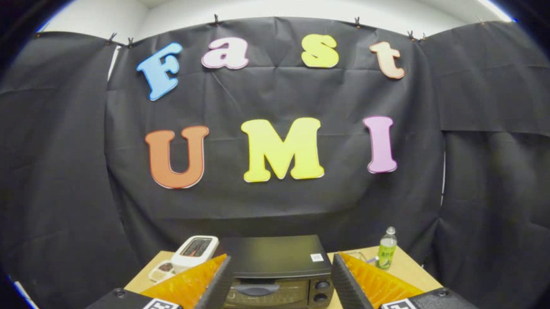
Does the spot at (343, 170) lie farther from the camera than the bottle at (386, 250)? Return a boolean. true
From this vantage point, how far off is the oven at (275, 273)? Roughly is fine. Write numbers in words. forty centimetres
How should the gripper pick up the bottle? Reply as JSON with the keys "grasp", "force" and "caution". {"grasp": "close the fingers around the sides of the body", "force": "gentle but firm", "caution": "keep it upright and avoid squeezing it out of shape"}
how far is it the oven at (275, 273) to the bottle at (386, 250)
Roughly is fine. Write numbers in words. thirty-nine centimetres
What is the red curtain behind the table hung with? Colourful letters, but the curtain is black.
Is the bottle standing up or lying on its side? Standing upright.
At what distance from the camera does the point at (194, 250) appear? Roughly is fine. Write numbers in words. fifty-five centimetres
